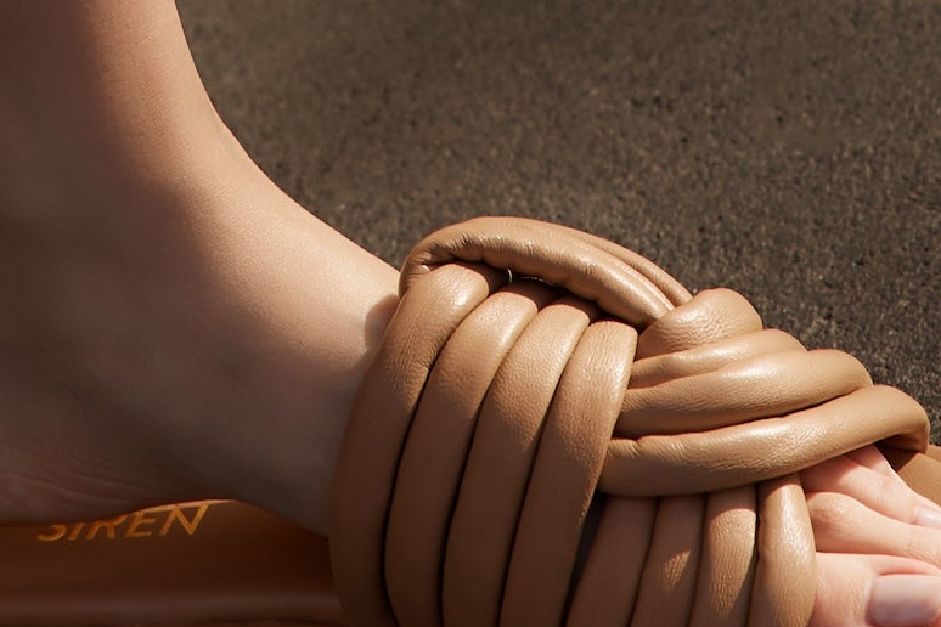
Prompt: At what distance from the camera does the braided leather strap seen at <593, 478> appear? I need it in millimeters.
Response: 1059 millimeters.

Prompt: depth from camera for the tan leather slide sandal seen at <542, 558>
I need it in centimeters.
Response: Around 106.0 centimeters.

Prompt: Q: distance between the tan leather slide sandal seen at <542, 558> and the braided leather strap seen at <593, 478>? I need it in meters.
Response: 0.020 meters or so.

